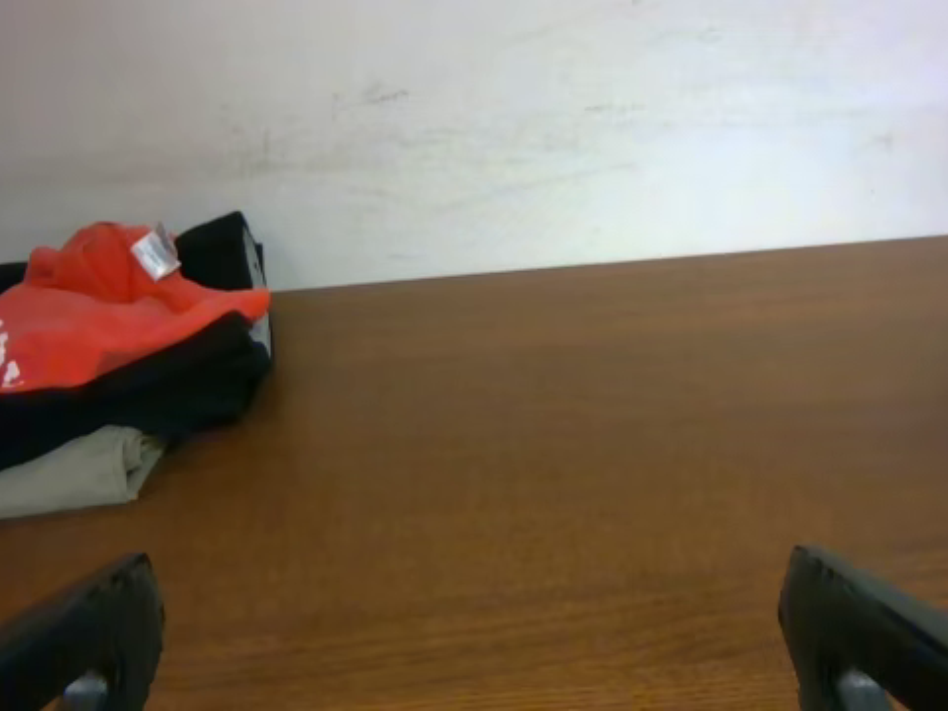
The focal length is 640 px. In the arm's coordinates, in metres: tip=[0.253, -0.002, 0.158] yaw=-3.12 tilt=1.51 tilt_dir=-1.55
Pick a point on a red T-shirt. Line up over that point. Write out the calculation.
Red T-shirt: at (60, 324)
Where the gripper would land: below the picture
Offset right in the picture ≈ -0.275 m
Offset up in the picture ≈ 0.298 m
Picture right, in the arm's axes = (cos(yaw), sin(yaw)) = (cos(-3.12), sin(-3.12)) = (-1.000, -0.022)
Picture up, in the arm's axes = (-sin(yaw), cos(yaw)) = (0.022, -1.000)
Move = offset right * picture right + offset up * picture up = -0.275 * (-1.000, -0.022) + 0.298 * (0.022, -1.000) = (0.282, -0.292) m
Goal = tip + move = (0.253, -0.002) + (0.282, -0.292) = (0.535, -0.294) m
Length of the move = sqrt(0.282^2 + (-0.292)^2) = 0.406 m
Lined up before moving (within 0.02 m)? 0.406 >= 0.02, so no
